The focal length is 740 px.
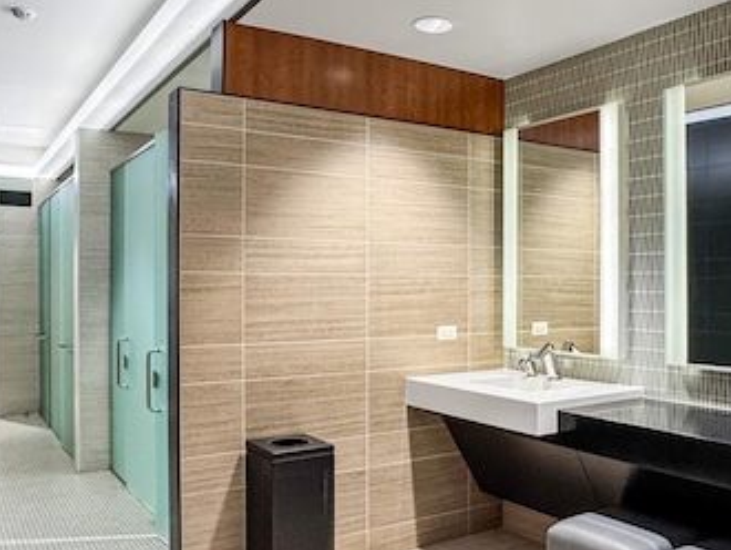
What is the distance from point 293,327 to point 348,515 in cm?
99

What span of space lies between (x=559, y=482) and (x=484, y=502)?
74 cm

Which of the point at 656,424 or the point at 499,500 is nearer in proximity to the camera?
the point at 656,424

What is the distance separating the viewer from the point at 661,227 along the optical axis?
317 centimetres

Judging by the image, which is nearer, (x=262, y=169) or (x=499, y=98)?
(x=262, y=169)

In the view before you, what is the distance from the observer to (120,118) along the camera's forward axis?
5.47 meters

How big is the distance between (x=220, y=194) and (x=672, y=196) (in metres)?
1.98

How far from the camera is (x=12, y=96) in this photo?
237 inches

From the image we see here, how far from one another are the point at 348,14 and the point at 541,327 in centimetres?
181

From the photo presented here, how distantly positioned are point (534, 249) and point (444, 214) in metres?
0.52

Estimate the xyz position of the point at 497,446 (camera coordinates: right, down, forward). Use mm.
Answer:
(677, 875, 3680)

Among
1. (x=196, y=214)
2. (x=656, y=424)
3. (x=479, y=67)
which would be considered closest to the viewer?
(x=656, y=424)

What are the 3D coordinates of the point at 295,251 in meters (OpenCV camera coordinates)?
(-0.32, -0.11, 3.53)

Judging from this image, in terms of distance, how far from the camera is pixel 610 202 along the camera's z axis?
3.42m

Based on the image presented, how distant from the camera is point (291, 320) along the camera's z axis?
351 cm

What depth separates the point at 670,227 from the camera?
312 centimetres

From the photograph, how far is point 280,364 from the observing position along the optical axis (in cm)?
348

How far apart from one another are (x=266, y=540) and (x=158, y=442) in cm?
143

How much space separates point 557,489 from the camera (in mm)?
3513

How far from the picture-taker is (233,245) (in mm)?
3378

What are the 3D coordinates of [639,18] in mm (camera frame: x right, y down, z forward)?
(1179, -1095, 3112)

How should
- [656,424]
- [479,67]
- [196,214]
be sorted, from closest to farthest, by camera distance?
[656,424] < [196,214] < [479,67]
